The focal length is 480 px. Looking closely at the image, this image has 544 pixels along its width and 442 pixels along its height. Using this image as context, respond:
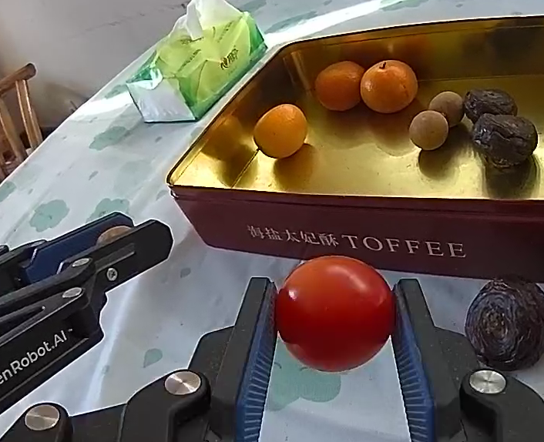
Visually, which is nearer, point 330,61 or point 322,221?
point 322,221

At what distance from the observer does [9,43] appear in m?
2.003

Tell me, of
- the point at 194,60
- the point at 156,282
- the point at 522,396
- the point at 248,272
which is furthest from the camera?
the point at 194,60

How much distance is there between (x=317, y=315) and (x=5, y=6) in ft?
7.447

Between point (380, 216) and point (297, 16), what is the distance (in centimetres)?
44.8

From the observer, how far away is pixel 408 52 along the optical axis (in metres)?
0.329

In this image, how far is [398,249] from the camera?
0.712 feet

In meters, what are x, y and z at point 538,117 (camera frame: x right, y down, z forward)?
(0.169, -0.064, 0.262)

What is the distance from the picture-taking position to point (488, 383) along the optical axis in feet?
0.249

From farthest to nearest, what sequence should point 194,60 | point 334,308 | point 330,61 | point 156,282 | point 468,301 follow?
point 194,60
point 330,61
point 156,282
point 468,301
point 334,308

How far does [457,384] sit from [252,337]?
43mm

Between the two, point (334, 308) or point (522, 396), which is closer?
point (522, 396)

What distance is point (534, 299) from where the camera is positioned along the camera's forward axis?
15.6 cm

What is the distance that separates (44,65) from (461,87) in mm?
2066

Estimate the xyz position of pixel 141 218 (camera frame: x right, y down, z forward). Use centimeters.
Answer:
(-10.3, -0.1, 36.5)

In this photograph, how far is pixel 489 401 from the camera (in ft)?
0.233

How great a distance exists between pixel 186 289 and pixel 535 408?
0.792 ft

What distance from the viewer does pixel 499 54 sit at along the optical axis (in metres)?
0.290

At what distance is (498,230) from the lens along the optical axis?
178mm

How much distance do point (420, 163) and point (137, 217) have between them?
221 mm

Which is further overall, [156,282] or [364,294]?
[156,282]

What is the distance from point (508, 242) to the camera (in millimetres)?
180

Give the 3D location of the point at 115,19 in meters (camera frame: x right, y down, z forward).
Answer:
(-0.500, -0.602, 1.314)
